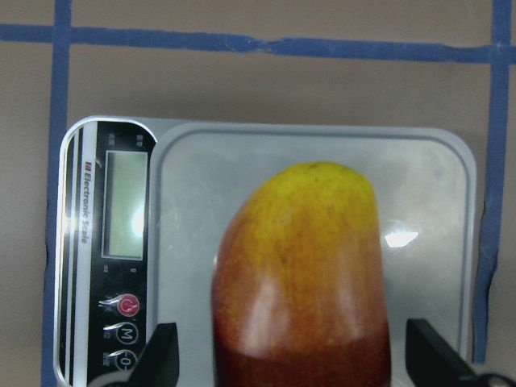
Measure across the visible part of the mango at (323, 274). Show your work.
Physical size ≈ 6.0 cm
Edge pixels: (214, 274), (382, 274)
Size in pixels = 382 - 214 = 168 px
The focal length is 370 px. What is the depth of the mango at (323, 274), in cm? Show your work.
Depth = focal length × physical size / size in pixels = 370 × 6.0 / 168 = 13.2 cm
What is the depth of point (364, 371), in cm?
12.1
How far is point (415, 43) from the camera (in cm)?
20.3
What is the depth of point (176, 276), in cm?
17.3
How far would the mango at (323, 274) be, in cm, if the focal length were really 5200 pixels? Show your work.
Depth = focal length × physical size / size in pixels = 5200 × 6.0 / 168 = 185.7 cm
